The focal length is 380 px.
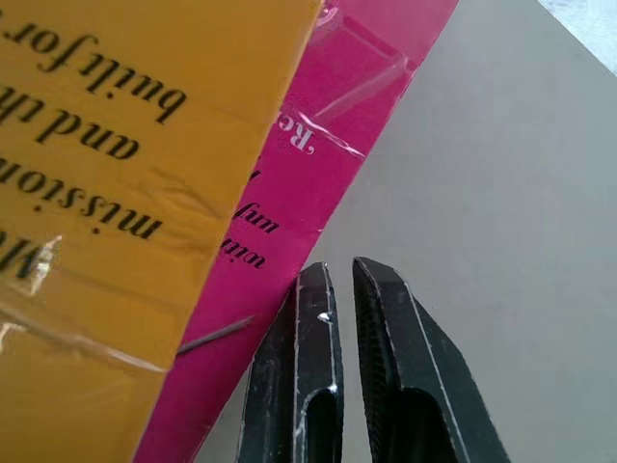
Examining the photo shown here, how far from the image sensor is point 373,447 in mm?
67

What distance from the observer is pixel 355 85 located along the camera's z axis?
9.5cm

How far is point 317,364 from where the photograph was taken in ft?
0.202

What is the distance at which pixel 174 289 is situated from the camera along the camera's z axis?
0.194ft

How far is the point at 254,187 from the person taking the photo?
0.085 meters

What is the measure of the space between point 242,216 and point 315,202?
0.018 metres

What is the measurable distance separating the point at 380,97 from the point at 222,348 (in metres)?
0.072

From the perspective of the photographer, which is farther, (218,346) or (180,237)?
(218,346)

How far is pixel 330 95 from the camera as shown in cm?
9.2

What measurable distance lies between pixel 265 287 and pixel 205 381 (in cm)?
2.4

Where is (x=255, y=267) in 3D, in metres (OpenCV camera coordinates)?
(-0.011, 0.008, 0.086)

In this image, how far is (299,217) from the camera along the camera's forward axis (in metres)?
0.089

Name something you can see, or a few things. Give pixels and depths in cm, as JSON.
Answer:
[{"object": "magenta-pink book", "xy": [288, 193], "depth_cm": 8.8}]

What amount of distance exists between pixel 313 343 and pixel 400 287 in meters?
0.026

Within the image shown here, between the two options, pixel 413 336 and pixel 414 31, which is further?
pixel 414 31

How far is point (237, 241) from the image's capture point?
0.085m

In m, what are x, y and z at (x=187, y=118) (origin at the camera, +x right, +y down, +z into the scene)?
(-0.018, -0.017, 0.058)
